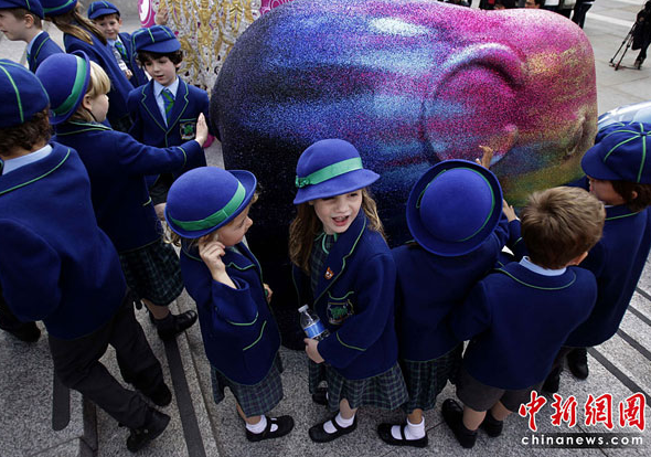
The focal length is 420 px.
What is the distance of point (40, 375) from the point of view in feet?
7.64

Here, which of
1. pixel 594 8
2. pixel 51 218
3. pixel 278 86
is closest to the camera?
pixel 51 218

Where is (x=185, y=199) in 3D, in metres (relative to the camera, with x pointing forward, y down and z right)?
(1.40, -0.10, -0.47)

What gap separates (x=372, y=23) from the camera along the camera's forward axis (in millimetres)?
1819

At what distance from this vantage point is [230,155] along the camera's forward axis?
6.43ft

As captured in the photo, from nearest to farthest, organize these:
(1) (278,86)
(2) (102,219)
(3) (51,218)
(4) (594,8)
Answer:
(3) (51,218)
(1) (278,86)
(2) (102,219)
(4) (594,8)

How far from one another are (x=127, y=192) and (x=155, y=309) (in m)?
0.79

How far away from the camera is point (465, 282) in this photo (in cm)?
160

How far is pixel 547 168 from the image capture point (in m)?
2.11

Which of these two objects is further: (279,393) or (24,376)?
(24,376)

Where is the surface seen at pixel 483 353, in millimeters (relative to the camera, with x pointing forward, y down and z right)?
(1725, 519, 656)

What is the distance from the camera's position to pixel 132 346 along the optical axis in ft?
6.53

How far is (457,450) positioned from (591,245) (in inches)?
48.5

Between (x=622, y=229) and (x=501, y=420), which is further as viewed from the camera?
(x=501, y=420)

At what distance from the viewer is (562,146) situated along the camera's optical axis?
208cm

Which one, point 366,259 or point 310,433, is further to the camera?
point 310,433

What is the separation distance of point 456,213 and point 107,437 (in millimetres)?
2035

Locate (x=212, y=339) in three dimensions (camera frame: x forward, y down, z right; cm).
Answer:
(171, 45, -46)

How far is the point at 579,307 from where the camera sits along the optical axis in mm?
1542

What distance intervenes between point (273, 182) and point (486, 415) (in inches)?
62.9

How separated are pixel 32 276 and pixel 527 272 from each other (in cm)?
174

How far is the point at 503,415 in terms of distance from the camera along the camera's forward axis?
2030 mm

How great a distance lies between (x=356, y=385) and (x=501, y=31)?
68.1 inches
